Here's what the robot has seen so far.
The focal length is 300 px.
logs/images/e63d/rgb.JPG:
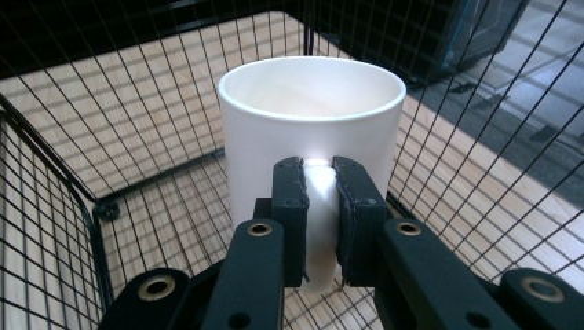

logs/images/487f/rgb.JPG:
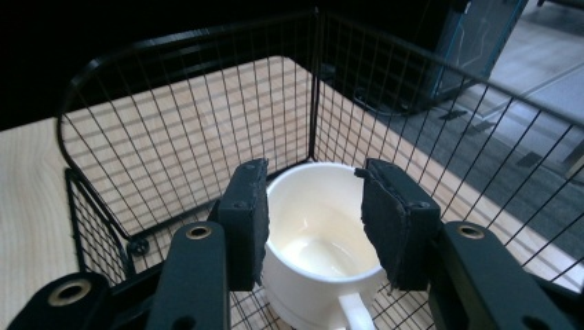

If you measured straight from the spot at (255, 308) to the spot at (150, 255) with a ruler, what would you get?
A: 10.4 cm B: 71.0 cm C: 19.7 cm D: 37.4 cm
A
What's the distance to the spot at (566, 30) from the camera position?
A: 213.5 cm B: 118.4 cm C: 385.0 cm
A
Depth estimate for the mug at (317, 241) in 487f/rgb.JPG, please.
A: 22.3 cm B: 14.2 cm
A
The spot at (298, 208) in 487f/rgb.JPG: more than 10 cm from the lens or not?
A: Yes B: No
A
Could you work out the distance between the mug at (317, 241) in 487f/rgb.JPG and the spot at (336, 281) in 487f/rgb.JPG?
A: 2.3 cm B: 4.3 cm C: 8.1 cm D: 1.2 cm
C
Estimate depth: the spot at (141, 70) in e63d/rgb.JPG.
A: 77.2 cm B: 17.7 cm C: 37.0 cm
C
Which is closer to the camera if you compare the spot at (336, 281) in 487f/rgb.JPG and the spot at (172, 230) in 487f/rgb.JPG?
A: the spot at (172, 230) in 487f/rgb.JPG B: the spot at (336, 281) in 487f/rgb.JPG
B
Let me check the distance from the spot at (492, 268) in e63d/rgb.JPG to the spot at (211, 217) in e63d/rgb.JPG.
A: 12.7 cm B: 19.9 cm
B
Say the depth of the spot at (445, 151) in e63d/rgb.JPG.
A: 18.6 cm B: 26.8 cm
B
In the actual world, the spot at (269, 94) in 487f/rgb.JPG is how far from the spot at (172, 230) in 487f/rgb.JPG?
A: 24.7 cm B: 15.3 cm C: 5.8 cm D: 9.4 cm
A
